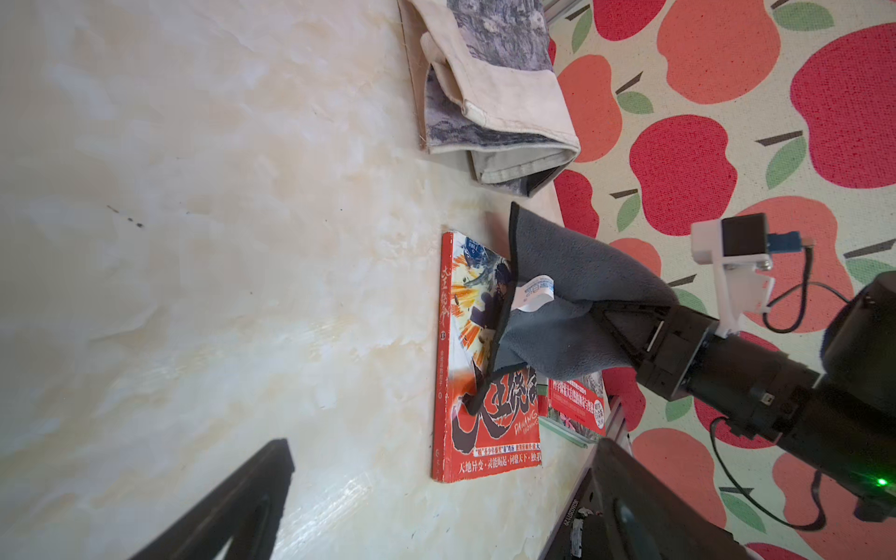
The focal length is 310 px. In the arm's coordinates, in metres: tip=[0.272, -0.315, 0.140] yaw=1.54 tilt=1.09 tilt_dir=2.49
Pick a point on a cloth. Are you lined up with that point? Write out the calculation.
Cloth: at (572, 301)
Spot straight below the gripper: (276, 425)
Offset right in the image ≈ 0.250 m
Offset up in the image ≈ 0.099 m
Image right, in the arm's axes = (cos(yaw), sin(yaw)) = (cos(1.54), sin(1.54)) = (0.031, 1.000)
Image up, in the arm's axes = (-sin(yaw), cos(yaw)) = (-1.000, 0.031)
Move = offset right · image right + offset up · image up = 0.250 · (0.031, 1.000) + 0.099 · (-1.000, 0.031) = (-0.091, 0.253) m
Target = tip + move = (0.272, -0.315) + (-0.091, 0.253) = (0.181, -0.062) m
Length of the move = √((-0.091)² + 0.253²) = 0.269 m
Lined up (within 0.02 m)? 0.269 ≥ 0.02, so no
